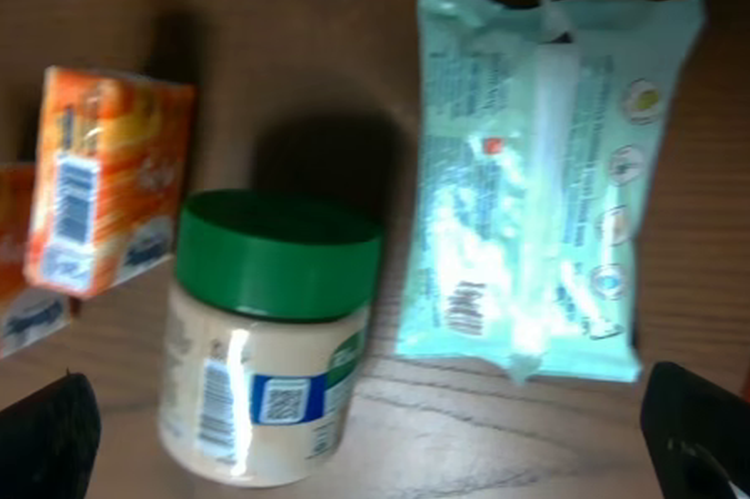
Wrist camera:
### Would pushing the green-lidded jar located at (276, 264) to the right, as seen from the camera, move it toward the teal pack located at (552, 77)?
Yes.

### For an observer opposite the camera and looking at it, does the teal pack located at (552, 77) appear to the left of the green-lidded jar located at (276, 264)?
Yes.

